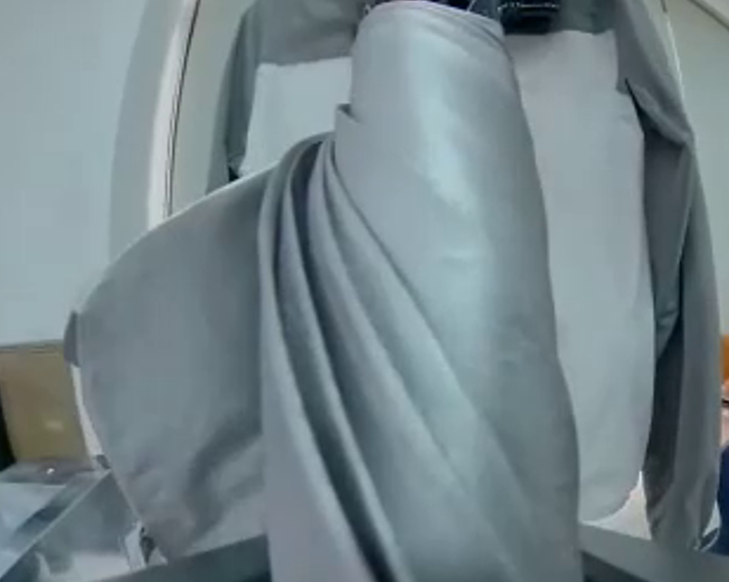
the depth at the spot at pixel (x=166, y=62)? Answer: It's 71.1 centimetres away.
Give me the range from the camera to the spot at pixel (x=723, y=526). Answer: It's roughly 42.5 centimetres from the lens.
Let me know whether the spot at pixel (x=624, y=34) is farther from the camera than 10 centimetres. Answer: Yes
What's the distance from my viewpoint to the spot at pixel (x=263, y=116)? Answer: The camera is 37.9 centimetres from the spot at pixel (x=263, y=116).
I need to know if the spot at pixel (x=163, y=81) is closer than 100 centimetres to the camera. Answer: Yes
